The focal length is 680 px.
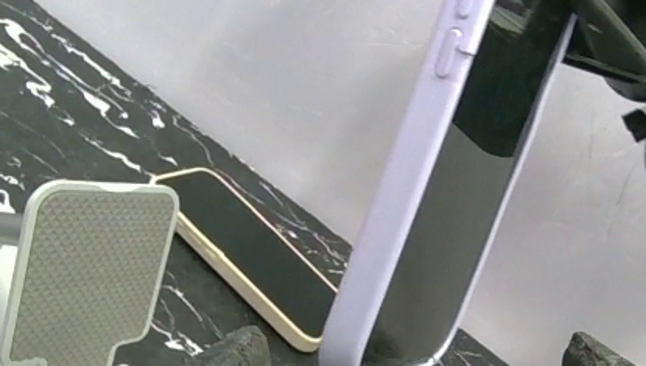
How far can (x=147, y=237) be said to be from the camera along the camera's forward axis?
26.8 centimetres

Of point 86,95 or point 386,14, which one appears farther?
point 386,14

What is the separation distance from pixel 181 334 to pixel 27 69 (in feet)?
0.745

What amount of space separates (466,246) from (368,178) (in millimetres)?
402

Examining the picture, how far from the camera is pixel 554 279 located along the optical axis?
1.968ft

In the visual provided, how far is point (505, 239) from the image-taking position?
594mm

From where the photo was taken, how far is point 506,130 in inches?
7.64

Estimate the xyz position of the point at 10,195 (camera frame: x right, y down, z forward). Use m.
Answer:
(-0.160, 0.008, 0.376)

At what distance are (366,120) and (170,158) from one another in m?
0.166

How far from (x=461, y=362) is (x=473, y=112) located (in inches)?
16.61

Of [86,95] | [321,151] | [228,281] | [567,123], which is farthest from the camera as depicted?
[321,151]

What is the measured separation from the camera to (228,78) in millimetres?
591

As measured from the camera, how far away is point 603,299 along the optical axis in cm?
60.1

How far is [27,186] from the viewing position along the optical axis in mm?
390

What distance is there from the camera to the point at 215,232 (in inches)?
17.49

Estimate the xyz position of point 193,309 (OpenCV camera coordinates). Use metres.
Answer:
(-0.072, 0.072, 0.391)

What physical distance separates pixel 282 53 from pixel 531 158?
0.225m

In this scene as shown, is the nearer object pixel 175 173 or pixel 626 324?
pixel 175 173

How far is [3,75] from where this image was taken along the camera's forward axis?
18.23 inches

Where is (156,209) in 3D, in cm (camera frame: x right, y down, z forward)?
(-6.2, 1.1, 26.8)

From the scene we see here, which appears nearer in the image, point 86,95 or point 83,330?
point 83,330

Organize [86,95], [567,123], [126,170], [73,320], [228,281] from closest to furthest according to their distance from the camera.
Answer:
[73,320] < [228,281] < [126,170] < [86,95] < [567,123]
